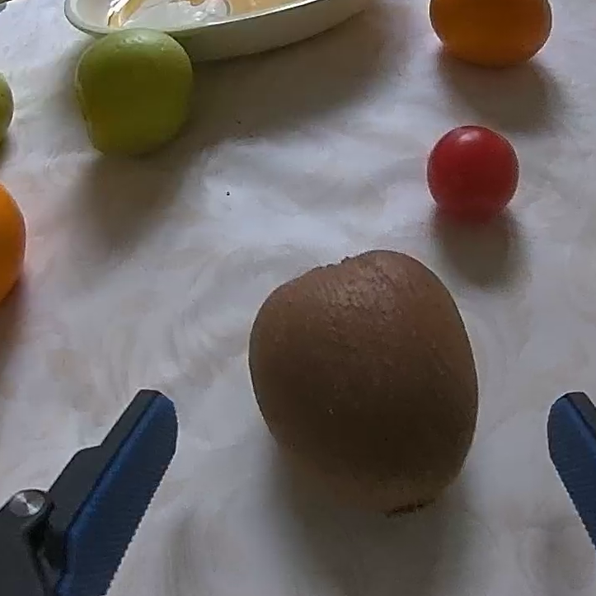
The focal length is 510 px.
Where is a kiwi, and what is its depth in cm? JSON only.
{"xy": [363, 375], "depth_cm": 10.2}
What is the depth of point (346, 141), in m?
0.194
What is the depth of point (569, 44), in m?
0.237
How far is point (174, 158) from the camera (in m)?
0.193
